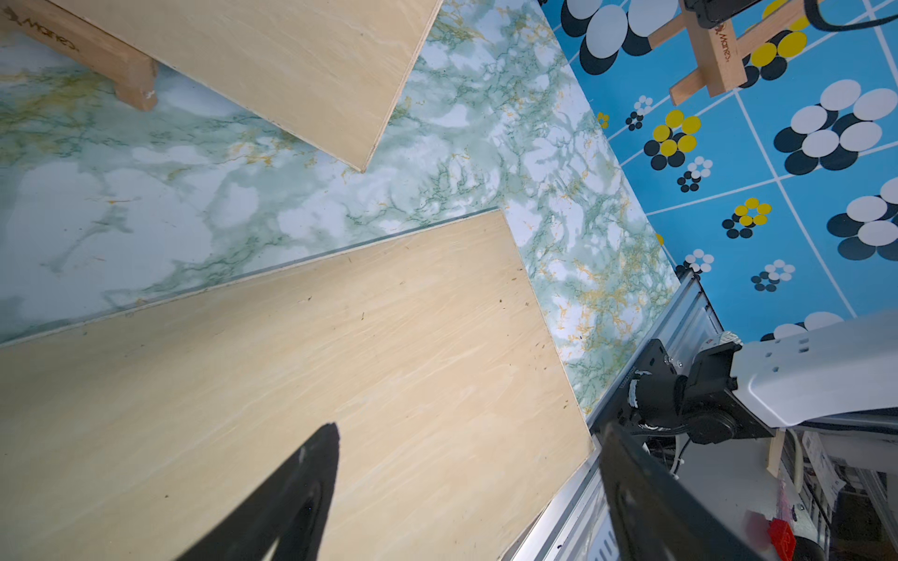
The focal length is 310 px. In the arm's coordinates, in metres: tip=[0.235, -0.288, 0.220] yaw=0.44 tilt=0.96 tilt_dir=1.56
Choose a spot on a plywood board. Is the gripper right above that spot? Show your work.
Plywood board: at (157, 406)
Spot straight below the gripper: (334, 409)
Error right in the image ≈ -0.109 m
Error up in the image ≈ 0.005 m
Image right, in the arm's axes = (cos(yaw), sin(yaw)) = (cos(0.44), sin(0.44)) = (0.905, 0.426)
Image up, in the arm's axes = (-sin(yaw), cos(yaw)) = (-0.426, 0.905)
Move = error right × image right + error up × image up = -0.109 × (0.905, 0.426) + 0.005 × (-0.426, 0.905) = (-0.101, -0.042) m
New position = tip + move = (0.235, -0.288) + (-0.101, -0.042) = (0.134, -0.330) m
Distance to move = √((-0.101)² + (-0.042)²) = 0.109 m
Lined up (within 0.02 m)? 0.109 ≥ 0.02, so no
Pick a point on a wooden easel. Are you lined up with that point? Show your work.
Wooden easel: at (718, 73)
Spot straight below the gripper: (334, 409)
Error right in the image ≈ 0.271 m
Error up in the image ≈ 0.282 m
Image right, in the arm's axes = (cos(yaw), sin(yaw)) = (cos(0.44), sin(0.44)) = (0.905, 0.426)
Image up, in the arm's axes = (-sin(yaw), cos(yaw)) = (-0.426, 0.905)
Move = error right × image right + error up × image up = 0.271 × (0.905, 0.426) + 0.282 × (-0.426, 0.905) = (0.125, 0.371) m
New position = tip + move = (0.235, -0.288) + (0.125, 0.371) = (0.360, 0.083) m
Distance to move = √(0.125² + 0.371²) = 0.391 m
Lined up (within 0.02 m)? 0.391 ≥ 0.02, so no
